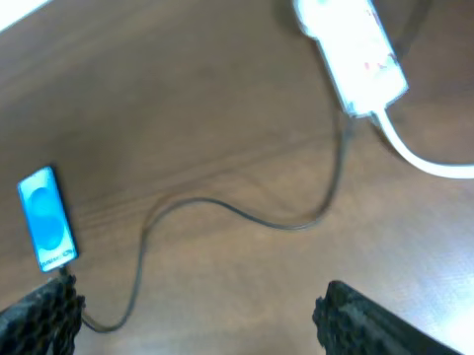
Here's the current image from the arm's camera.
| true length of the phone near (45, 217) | 0.158 m. |
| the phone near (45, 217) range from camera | 0.505 m. |
